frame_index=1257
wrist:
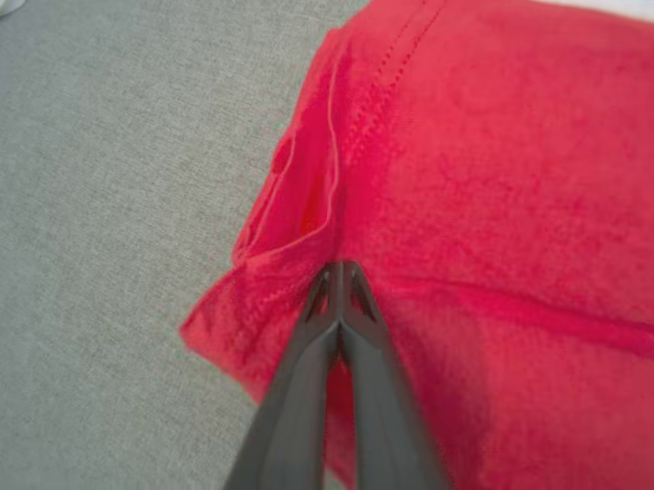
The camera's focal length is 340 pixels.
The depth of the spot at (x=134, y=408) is 14 cm.
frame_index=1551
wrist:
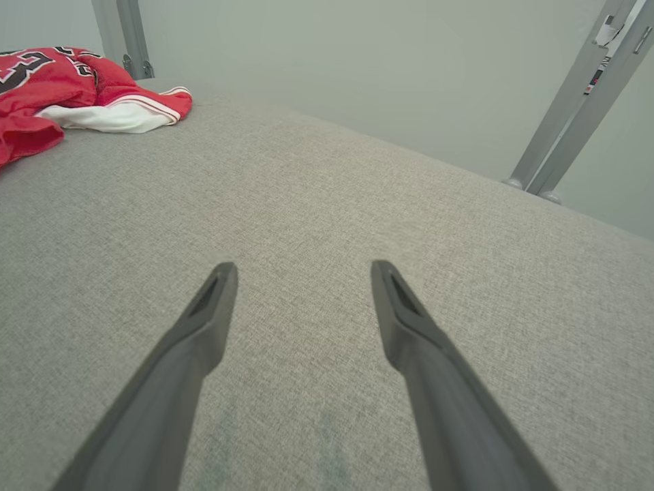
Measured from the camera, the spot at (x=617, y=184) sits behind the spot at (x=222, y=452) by 43 cm.
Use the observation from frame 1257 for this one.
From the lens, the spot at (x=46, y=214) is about 17 cm away.
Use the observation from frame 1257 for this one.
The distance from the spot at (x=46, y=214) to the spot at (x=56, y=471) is 12 cm.
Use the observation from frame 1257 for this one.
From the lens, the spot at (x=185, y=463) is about 13 cm away.
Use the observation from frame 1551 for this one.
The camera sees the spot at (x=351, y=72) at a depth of 67 cm.
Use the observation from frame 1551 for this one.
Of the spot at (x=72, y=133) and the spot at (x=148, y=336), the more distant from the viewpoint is the spot at (x=72, y=133).
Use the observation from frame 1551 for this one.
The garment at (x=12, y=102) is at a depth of 30 cm.
